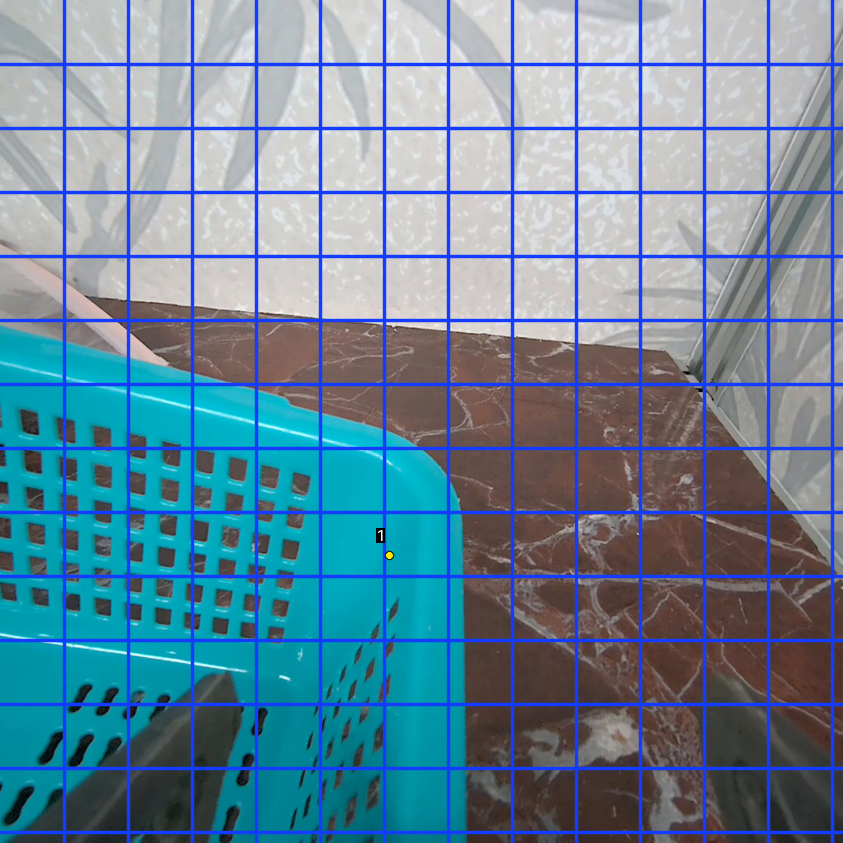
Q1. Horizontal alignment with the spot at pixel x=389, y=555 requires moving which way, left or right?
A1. left

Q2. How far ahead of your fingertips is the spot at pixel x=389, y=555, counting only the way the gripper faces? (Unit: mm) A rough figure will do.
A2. 56

